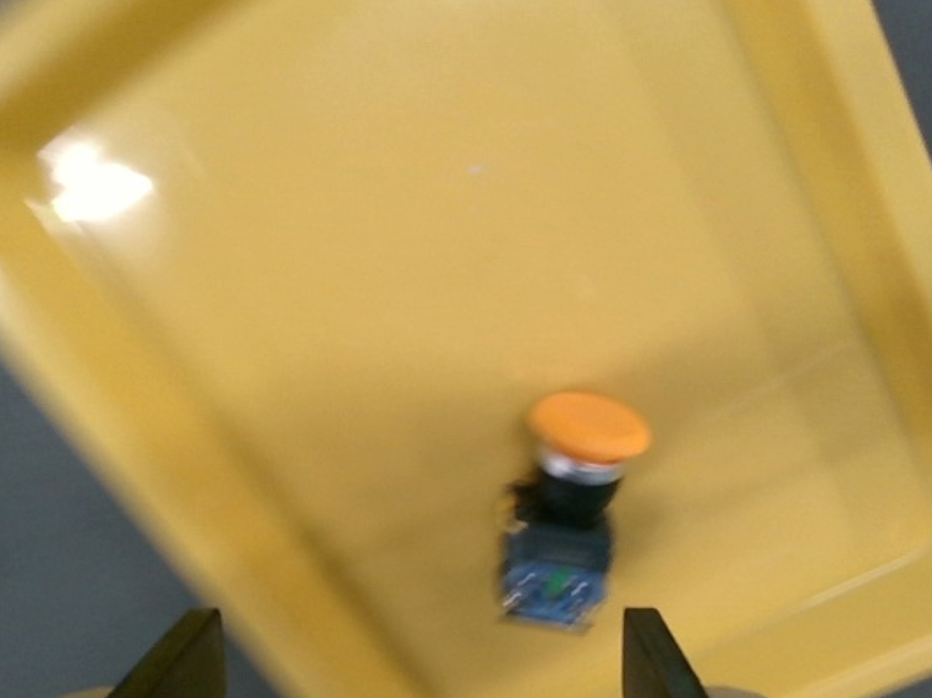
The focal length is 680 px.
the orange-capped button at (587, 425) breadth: 40 millimetres.
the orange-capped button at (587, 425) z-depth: 226 millimetres.
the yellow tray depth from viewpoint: 225 millimetres.
